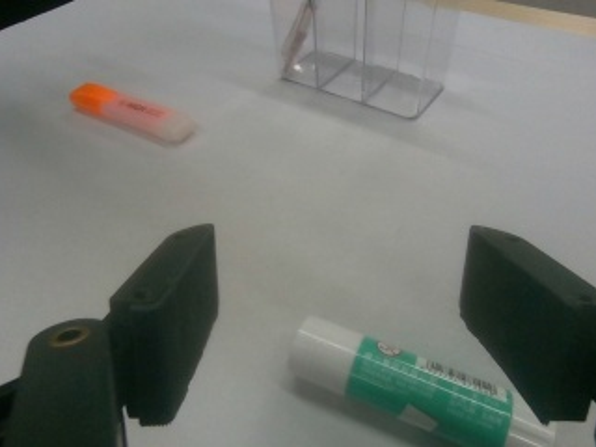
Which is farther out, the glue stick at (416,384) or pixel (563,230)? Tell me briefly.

The farther one is pixel (563,230).

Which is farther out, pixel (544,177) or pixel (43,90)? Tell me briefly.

The farther one is pixel (43,90).

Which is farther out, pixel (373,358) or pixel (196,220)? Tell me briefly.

The farther one is pixel (196,220).

